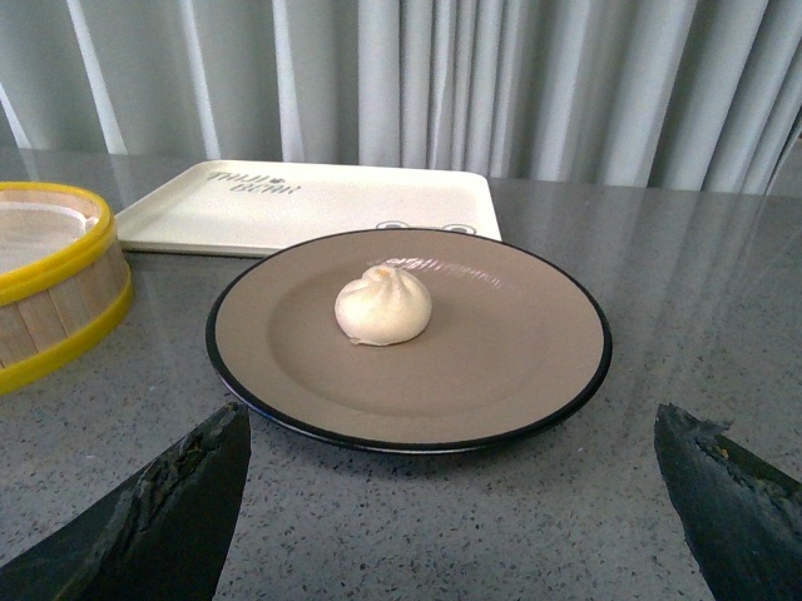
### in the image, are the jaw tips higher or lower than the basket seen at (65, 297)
Lower.

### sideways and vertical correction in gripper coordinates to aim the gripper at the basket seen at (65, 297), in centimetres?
21.5 centimetres to the left, then 7.8 centimetres down.

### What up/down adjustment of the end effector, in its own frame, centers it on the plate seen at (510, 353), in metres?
0.102 metres down.

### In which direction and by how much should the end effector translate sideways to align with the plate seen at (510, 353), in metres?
0.056 metres to the right.

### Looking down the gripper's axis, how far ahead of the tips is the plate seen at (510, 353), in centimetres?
16.6 centimetres.

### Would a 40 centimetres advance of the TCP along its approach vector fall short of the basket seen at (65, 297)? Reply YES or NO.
NO.

